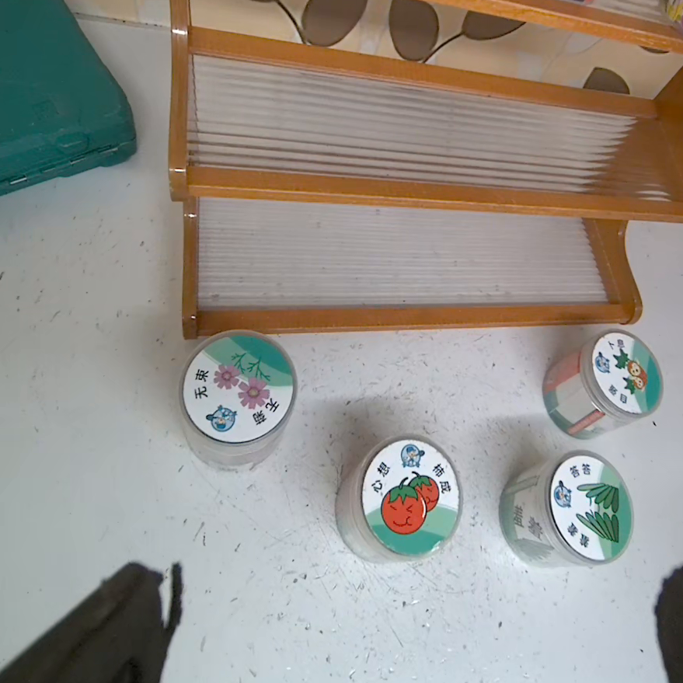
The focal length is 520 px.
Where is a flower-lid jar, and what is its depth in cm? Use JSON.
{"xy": [238, 396], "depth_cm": 37.2}
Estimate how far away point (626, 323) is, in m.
0.61
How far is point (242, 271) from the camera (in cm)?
50.4
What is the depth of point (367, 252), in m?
0.56
